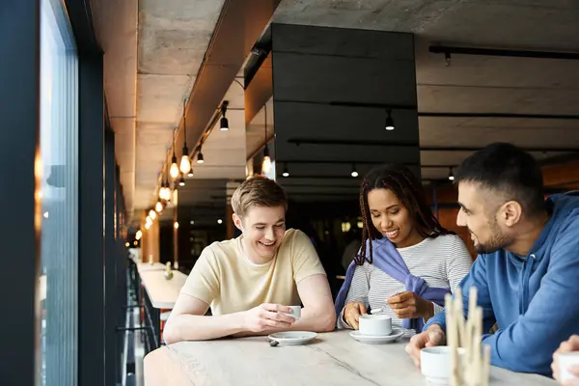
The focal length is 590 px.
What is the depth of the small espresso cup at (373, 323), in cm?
193.0
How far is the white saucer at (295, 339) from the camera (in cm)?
199.7
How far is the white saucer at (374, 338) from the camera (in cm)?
191.2
